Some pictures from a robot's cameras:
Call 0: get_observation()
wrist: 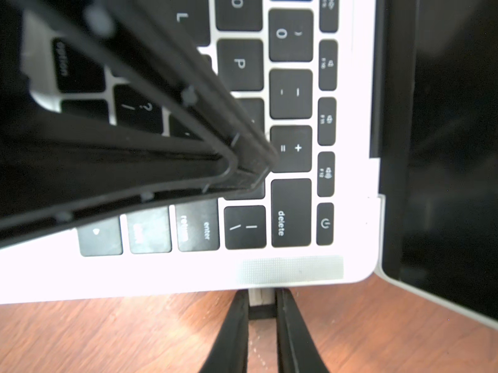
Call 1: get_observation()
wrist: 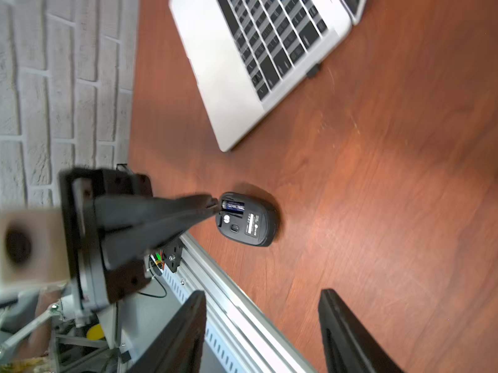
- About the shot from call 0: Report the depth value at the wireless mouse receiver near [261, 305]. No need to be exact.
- About 4 inches.
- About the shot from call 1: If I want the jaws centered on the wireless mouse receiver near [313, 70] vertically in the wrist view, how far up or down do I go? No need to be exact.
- Up by 4 inches.
